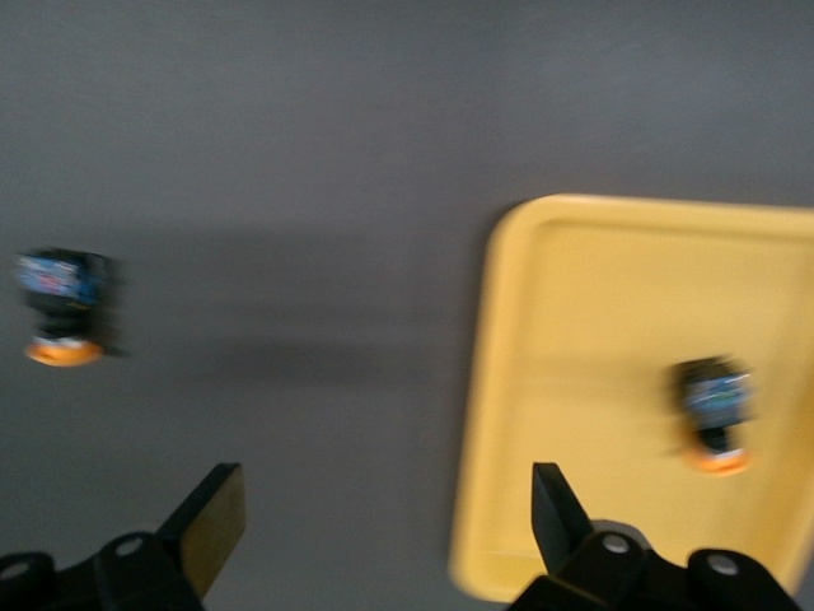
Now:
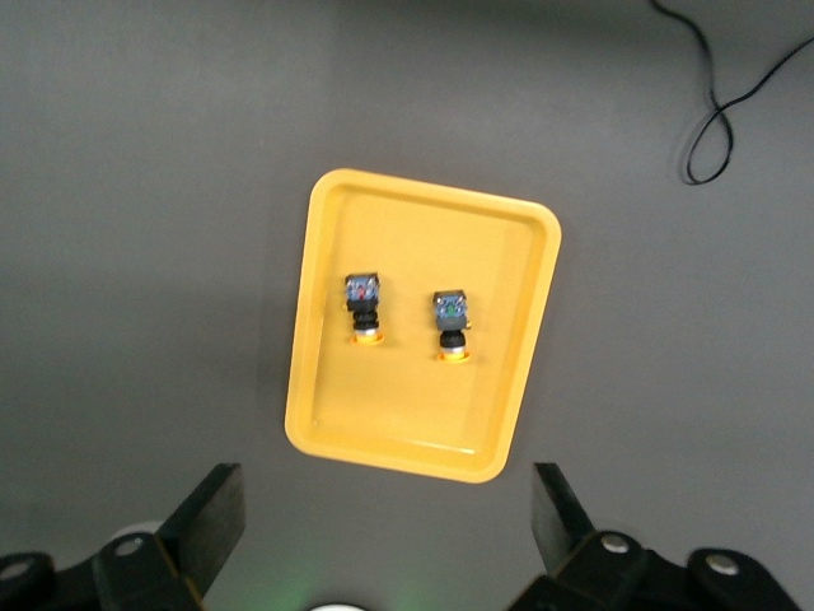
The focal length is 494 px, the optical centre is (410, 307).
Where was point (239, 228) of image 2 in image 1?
[368, 293]
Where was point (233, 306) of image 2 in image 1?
[364, 403]
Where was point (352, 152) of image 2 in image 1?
[552, 157]
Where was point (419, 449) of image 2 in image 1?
hidden
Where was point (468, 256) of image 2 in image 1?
[737, 305]
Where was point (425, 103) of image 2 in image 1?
[682, 61]
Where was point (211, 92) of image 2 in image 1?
[309, 80]
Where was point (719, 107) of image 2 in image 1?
out of view
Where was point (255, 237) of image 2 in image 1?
[393, 304]
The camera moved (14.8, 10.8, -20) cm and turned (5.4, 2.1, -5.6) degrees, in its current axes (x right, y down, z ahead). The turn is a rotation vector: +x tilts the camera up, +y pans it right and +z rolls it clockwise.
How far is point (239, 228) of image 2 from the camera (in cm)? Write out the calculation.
In image 1: (368, 293)
Lens distortion: small
Without the rotation = (368, 293) rotated by (-5.4, -2.1, 5.6) degrees = (349, 335)
Disparity in x = 349 - 239 = 110 px
Pixels from centre = 349 - 410 = -61 px
Depth = (focal length * move right - pixels from centre * move ahead) / disparity = (494 * 14.8 - (-61) * (-20)) / 110 = (7311.2 - 1220) / 110 = 6091.2 / 110 = 55.4 cm
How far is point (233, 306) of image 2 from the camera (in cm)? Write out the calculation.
In image 1: (364, 403)
Lens distortion: small
Without the rotation = (364, 403) rotated by (-5.4, -2.1, 5.6) degrees = (333, 447)
Disparity in y = 447 - 306 = 141 px
Pixels from centre = 447 - 307 = 140 px
Depth = (focal length * move down - pixels from centre * move ahead) / disparity = (494 * 10.8 - 140 * (-20)) / 141 = (5335.2 - (-2800)) / 141 = 8135.2 / 141 = 57.7 cm
